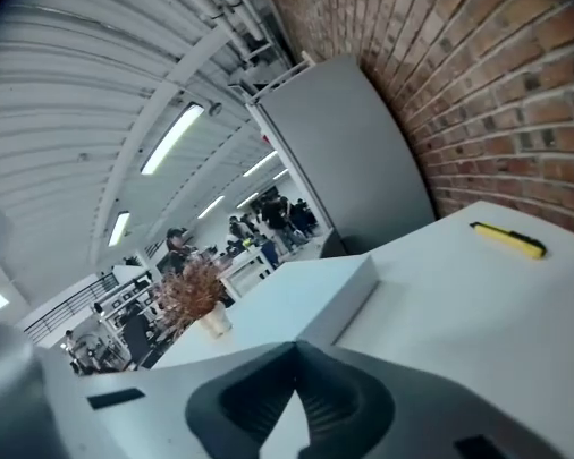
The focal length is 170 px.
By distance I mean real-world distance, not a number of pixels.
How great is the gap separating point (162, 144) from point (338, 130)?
2226 mm

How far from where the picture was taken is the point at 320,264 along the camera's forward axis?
0.389m

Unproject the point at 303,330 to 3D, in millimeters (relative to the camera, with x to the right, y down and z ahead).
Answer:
(20, 129, 197)

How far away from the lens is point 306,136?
80.2cm

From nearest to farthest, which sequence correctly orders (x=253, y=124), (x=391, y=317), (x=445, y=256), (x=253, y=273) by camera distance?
(x=391, y=317) → (x=445, y=256) → (x=253, y=273) → (x=253, y=124)

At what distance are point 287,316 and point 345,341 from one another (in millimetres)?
98

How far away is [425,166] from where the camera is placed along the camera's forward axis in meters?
0.723

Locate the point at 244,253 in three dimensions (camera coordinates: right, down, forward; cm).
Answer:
(-55.0, 29.9, 217.6)

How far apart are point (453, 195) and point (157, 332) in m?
5.365

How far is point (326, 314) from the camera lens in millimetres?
219

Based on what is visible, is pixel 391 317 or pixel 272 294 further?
pixel 272 294

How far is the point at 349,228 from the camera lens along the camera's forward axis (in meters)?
0.854

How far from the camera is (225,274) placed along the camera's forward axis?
6.067ft

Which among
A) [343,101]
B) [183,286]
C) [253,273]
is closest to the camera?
[183,286]

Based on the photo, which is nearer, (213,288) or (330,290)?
(330,290)

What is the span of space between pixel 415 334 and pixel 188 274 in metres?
0.534

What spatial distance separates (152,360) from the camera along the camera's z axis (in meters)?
1.173

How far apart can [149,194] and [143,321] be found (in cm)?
296.4

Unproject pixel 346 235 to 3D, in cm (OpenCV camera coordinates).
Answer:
(31.0, 2.5, 86.7)

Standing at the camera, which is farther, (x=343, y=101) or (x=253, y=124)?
(x=253, y=124)

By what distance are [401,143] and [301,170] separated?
50.1 cm

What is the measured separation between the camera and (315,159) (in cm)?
81.7

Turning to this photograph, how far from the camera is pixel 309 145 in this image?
2.656ft
